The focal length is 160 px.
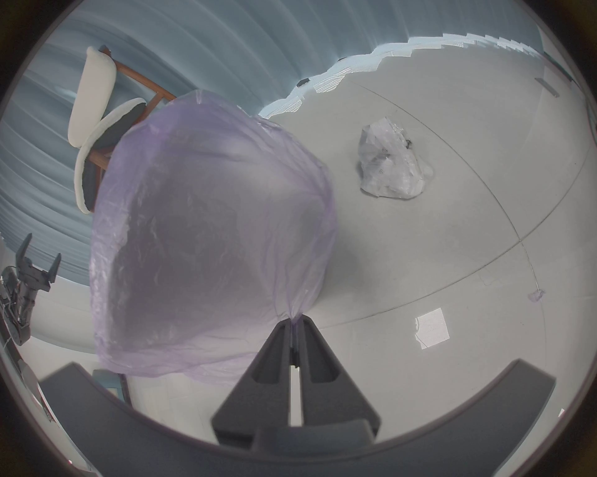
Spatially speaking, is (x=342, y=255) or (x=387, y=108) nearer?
(x=342, y=255)

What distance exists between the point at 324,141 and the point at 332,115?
0.353 ft

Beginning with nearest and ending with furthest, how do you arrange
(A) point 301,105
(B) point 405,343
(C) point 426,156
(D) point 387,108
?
(B) point 405,343 < (C) point 426,156 < (D) point 387,108 < (A) point 301,105

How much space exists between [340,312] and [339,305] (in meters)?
0.011

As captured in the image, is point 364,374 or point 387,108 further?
point 387,108

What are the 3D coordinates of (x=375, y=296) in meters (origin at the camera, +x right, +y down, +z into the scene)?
(0.105, 0.079, 0.200)

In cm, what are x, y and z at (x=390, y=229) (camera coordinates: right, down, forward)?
(13.5, -1.4, 21.7)

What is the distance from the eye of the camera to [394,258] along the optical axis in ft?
0.663

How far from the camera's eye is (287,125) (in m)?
0.461

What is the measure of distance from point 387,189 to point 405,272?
12.3 cm

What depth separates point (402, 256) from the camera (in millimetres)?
197

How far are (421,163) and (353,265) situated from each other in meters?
0.177

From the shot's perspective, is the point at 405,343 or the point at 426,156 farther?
the point at 426,156

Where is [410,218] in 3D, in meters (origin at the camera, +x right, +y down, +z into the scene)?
(0.164, -0.029, 0.204)

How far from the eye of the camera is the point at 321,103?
1.359ft

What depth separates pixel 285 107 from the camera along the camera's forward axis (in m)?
0.533

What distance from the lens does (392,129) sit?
160 mm

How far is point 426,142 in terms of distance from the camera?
216mm

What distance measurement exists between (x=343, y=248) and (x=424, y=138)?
259mm

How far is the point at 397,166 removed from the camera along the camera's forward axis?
187 millimetres

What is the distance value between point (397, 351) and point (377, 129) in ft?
0.948

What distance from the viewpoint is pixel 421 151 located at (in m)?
0.218

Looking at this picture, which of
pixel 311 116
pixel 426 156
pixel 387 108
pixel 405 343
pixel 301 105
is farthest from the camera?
pixel 301 105
